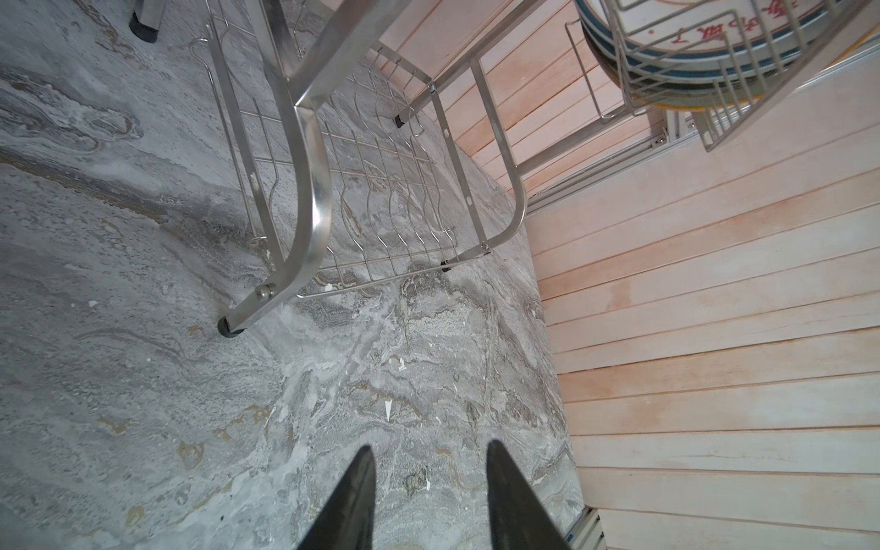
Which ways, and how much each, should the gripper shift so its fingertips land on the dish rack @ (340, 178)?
Travel 10.6 cm to the left, 2.6 cm up and 30.7 cm forward.

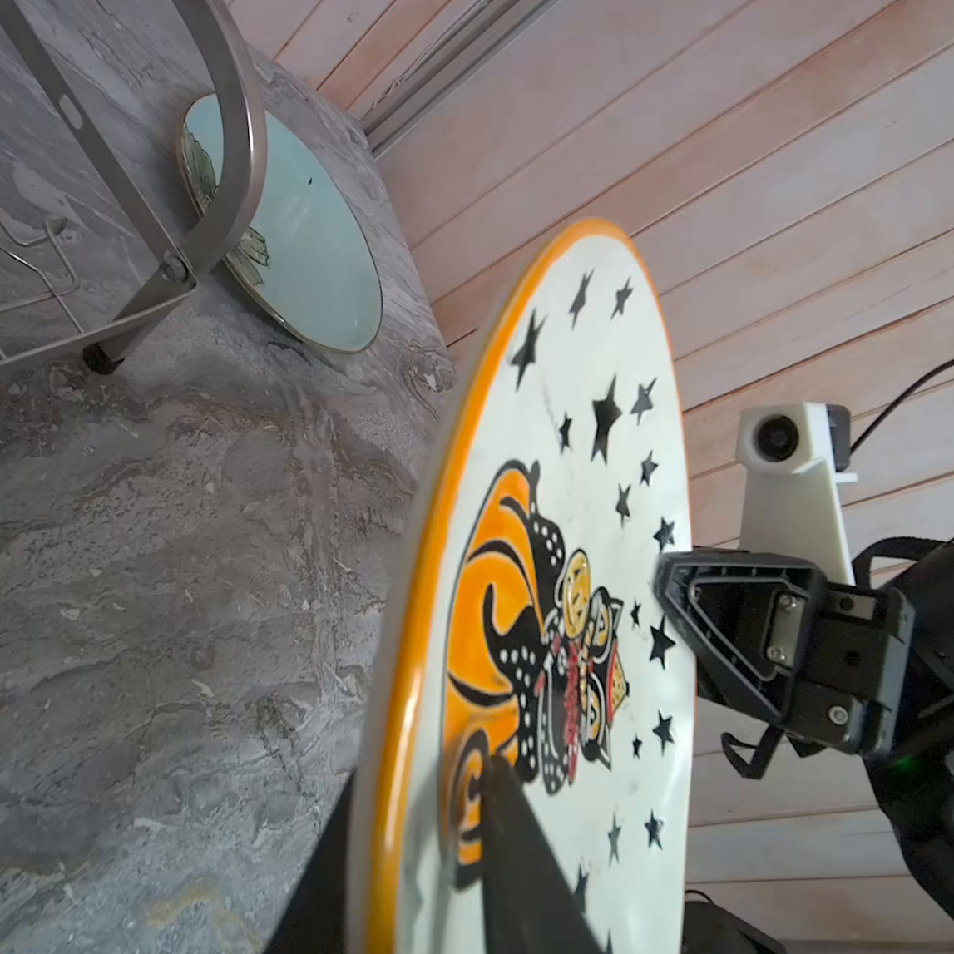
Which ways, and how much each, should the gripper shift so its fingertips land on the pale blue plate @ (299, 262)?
Travel 10.5 cm to the left, 2.3 cm up and 39.8 cm forward.

